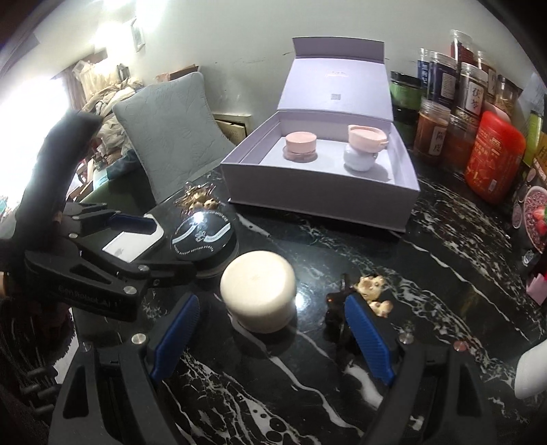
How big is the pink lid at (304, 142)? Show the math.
True size: about 4.8 cm
Opposite edges: (285, 142), (316, 142)
Size in pixels = 316 - 285 = 31 px
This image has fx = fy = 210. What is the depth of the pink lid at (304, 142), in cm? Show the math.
Depth = focal length * true size / size in pixels = 210 * 4.8 / 31 = 32.5 cm
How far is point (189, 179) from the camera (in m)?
0.803
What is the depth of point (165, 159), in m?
0.726
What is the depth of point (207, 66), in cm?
78.8
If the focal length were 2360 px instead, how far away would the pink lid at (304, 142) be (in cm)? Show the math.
Depth = focal length * true size / size in pixels = 2360 * 4.8 / 31 = 365.4 cm
